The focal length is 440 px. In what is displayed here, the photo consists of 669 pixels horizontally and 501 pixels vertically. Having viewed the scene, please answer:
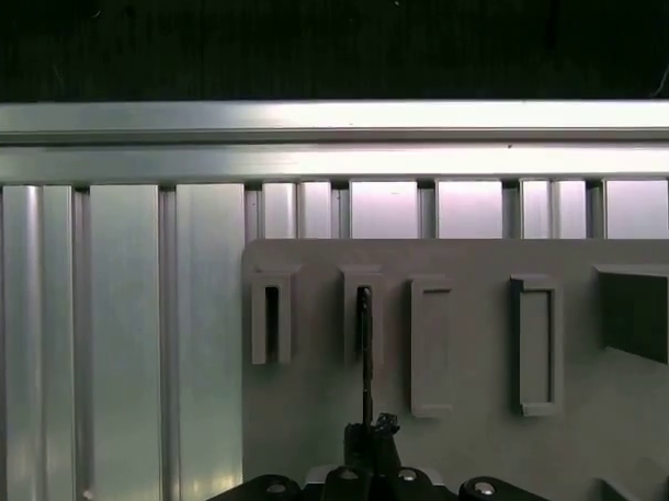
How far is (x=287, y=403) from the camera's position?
7.57 inches

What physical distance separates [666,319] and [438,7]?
1.040 meters

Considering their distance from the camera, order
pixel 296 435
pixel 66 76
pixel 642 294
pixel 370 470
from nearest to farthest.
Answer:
pixel 370 470 → pixel 642 294 → pixel 296 435 → pixel 66 76

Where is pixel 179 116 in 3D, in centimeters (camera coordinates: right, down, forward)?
(-7.0, -6.0, 19.5)

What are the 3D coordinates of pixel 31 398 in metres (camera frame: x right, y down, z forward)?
(-0.138, 0.067, 0.195)

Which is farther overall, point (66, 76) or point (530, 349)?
point (66, 76)

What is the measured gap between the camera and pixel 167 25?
0.994m

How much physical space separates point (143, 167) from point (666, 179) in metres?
0.243

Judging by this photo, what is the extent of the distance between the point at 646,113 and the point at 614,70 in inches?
40.04

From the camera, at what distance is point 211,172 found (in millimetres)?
197

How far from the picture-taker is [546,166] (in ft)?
0.660

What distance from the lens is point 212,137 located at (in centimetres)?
19.6

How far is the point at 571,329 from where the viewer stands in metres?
0.195

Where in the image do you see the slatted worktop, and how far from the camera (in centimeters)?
(128, 314), 19.5 centimeters

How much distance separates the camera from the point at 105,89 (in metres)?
1.003

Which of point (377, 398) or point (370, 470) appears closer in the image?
point (370, 470)

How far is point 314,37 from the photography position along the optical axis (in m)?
0.997

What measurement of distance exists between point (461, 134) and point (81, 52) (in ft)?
3.620
